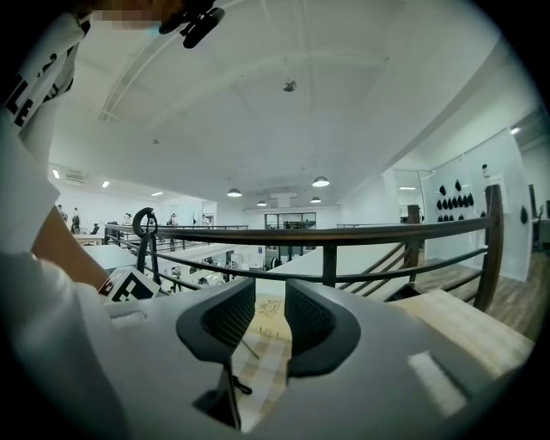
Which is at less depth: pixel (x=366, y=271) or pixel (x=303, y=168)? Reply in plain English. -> Depth-wise, of pixel (x=366, y=271) and pixel (x=303, y=168), the nearer is pixel (x=366, y=271).
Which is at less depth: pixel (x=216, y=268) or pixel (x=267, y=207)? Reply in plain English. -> Depth-wise, of pixel (x=216, y=268) and pixel (x=267, y=207), the nearer is pixel (x=216, y=268).
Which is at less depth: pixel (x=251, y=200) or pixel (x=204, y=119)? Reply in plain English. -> Depth-wise, of pixel (x=251, y=200) and pixel (x=204, y=119), the nearer is pixel (x=204, y=119).
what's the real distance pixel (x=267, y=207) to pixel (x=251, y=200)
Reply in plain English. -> Straight-line distance, pixel (x=267, y=207) to pixel (x=251, y=200): 0.94 meters.
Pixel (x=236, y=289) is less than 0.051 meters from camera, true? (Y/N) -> N
